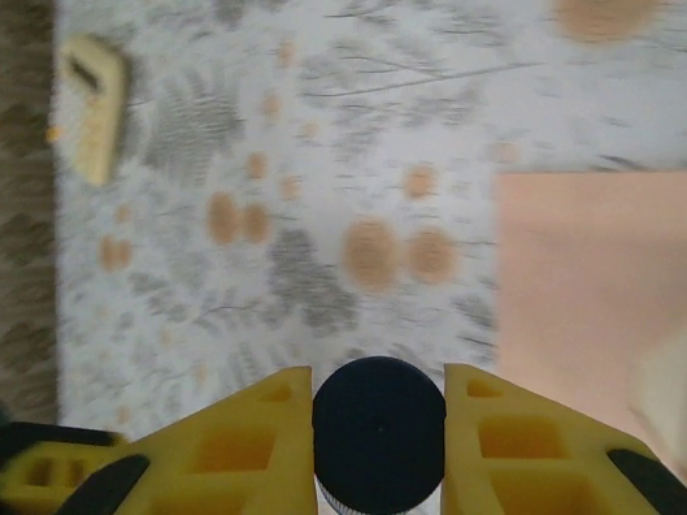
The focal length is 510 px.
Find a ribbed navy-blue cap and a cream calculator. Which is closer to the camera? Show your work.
Ribbed navy-blue cap: at (379, 410), depth ≈ 8.8 cm
Cream calculator: at (94, 69), depth ≈ 47.3 cm
Compare the depths: 8.8 < 47.3
Answer: ribbed navy-blue cap
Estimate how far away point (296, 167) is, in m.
0.325
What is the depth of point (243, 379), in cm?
36.8
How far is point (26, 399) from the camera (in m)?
0.662
